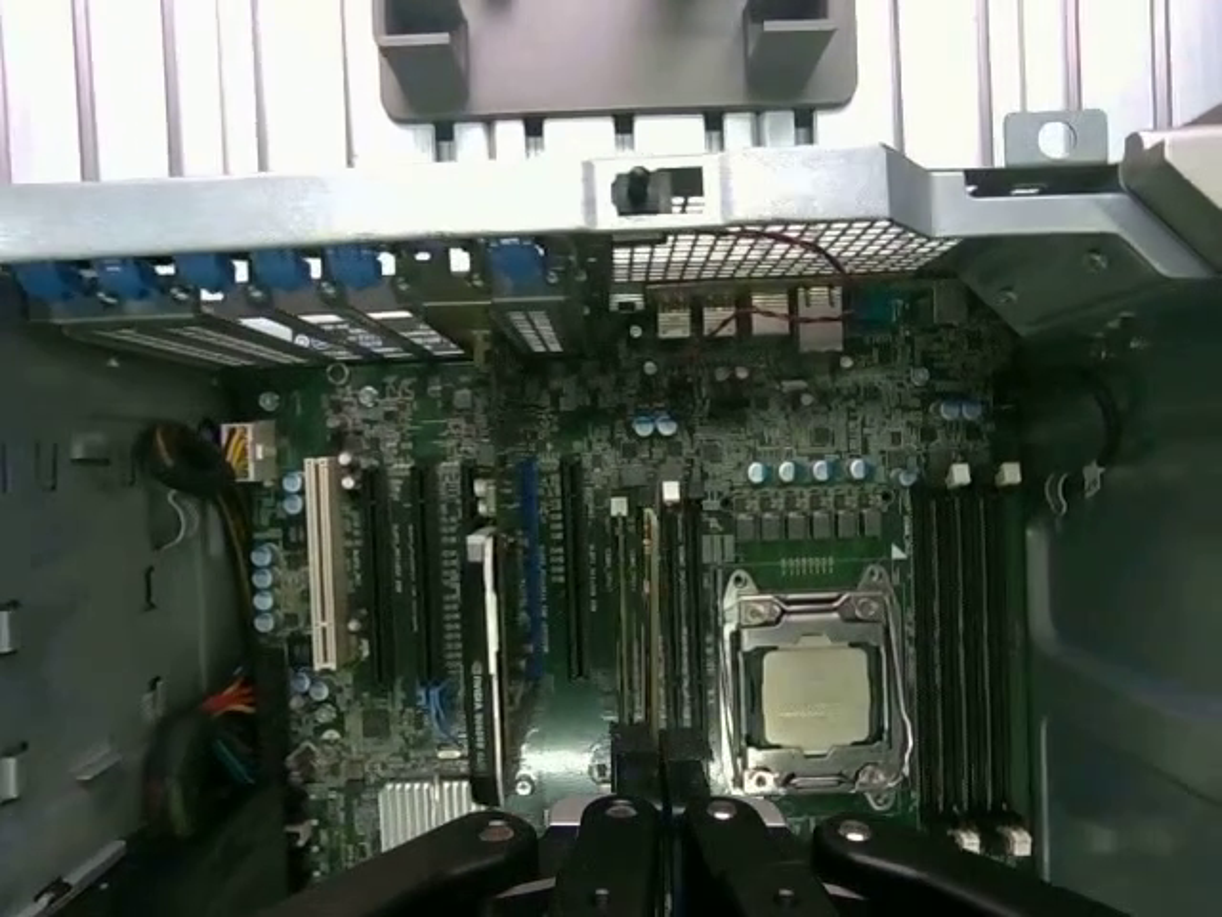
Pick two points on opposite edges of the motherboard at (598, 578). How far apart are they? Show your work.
Physical span ~ 31.5 cm
Edge pixels: (254, 588), (1019, 567)
Span in the image = sqrt((1019 - 254)**2 + (588 - 567)**2) = 765 px
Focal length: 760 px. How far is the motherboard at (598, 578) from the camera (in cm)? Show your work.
Distance = focal length * physical span / span in the image = 760 * 31.5 / 765 = 31.3 cm
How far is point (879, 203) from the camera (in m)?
0.16
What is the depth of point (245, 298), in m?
0.20
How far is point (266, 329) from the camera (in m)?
0.23
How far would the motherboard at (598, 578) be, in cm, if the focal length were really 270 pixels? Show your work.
Distance = focal length * physical span / span in the image = 270 * 31.5 / 765 = 11.1 cm
